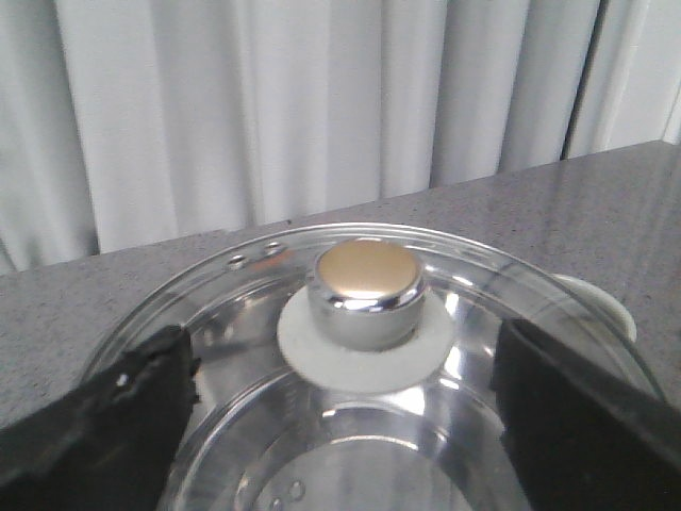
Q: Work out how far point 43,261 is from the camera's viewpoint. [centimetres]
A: 55.8cm.
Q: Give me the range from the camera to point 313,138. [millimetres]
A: 586mm.
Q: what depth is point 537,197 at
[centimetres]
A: 66.5cm.
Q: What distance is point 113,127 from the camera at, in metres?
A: 0.504m.
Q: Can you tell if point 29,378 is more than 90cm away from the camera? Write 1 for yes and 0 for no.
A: 0
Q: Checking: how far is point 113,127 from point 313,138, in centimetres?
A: 20.3cm.
